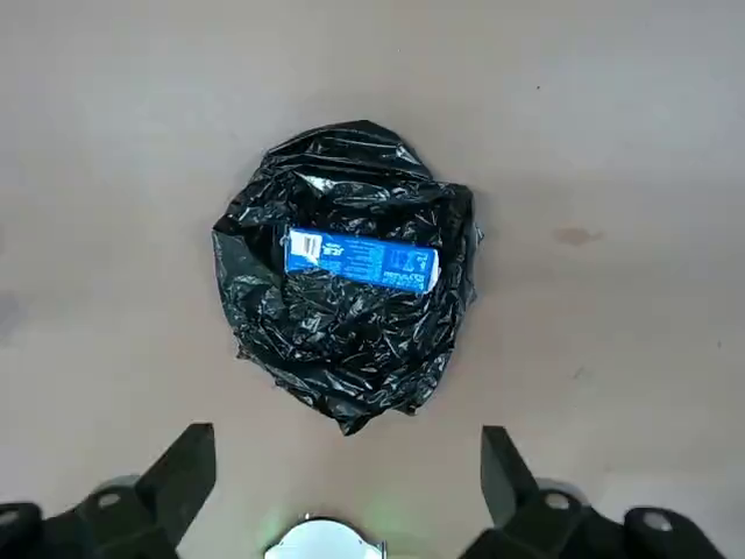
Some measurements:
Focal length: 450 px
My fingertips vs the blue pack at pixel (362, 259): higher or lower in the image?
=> Lower
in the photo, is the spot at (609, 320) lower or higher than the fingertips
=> Higher
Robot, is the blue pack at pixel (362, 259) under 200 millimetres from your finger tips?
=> No
